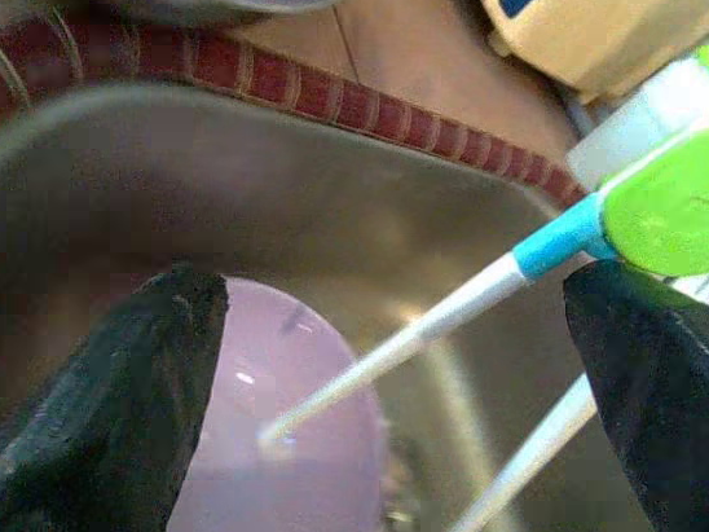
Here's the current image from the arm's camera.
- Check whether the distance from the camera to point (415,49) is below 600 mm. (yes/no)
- Yes.
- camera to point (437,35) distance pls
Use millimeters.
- Approximately 281 mm.
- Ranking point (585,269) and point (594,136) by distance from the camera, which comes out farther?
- Point (594,136).
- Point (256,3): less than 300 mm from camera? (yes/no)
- Yes.
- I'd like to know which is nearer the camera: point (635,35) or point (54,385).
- Point (54,385).
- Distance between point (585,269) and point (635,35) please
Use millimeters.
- Approximately 265 mm.
